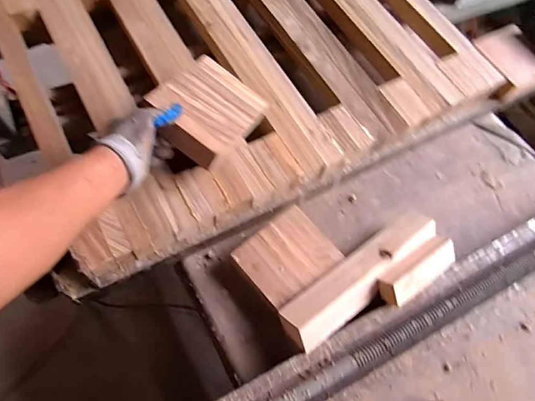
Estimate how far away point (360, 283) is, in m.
0.633
